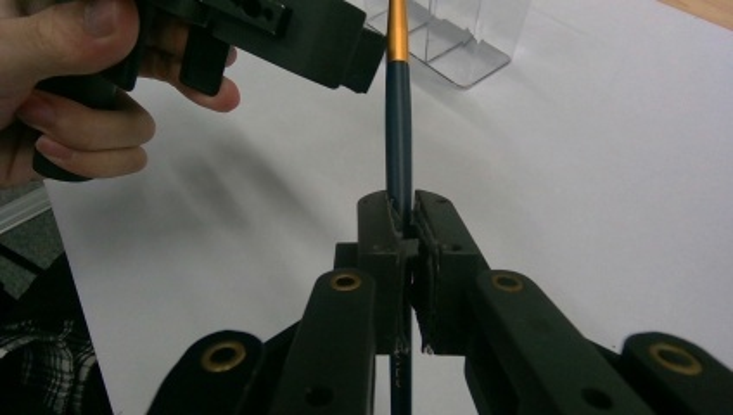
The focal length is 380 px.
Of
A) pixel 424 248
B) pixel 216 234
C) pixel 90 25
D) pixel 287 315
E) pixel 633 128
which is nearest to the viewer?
pixel 424 248

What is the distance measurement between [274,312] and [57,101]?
0.134 m

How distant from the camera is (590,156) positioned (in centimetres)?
24.7

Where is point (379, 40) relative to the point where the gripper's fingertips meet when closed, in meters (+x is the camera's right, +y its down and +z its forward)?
(-0.004, -0.068, 0.026)

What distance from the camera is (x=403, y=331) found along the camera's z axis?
0.085 meters

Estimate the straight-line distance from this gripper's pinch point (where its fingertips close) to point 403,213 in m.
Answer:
0.015

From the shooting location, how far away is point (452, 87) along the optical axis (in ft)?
0.958

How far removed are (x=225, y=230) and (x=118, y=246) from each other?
6.7 cm

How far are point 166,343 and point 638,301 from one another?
0.814ft

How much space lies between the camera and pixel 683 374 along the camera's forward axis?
0.171 ft

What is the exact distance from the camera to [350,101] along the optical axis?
11.39 inches

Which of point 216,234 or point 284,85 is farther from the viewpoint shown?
point 284,85

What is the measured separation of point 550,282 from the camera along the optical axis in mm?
202

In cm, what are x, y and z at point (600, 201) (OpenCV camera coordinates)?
(14.4, -0.3, 22.9)

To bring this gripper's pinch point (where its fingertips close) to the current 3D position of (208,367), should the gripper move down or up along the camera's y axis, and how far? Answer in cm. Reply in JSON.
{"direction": "down", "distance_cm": 1.7}

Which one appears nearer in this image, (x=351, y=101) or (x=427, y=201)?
(x=427, y=201)

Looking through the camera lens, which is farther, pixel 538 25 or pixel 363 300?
pixel 538 25

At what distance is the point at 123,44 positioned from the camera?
126 mm

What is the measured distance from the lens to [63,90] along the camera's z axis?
148 mm

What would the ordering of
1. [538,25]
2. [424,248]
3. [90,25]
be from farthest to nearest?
1. [538,25]
2. [90,25]
3. [424,248]

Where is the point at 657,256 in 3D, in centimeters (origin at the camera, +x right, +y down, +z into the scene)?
(16.2, 2.8, 20.7)

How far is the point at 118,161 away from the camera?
0.163m

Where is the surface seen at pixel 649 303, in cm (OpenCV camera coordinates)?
(14.7, 5.0, 19.4)

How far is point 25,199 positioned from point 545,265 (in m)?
1.289

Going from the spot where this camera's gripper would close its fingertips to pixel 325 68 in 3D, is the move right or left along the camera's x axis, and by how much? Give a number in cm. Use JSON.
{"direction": "left", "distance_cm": 2.1}

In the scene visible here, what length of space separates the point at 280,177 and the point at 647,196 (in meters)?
0.231

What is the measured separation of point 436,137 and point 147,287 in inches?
8.08
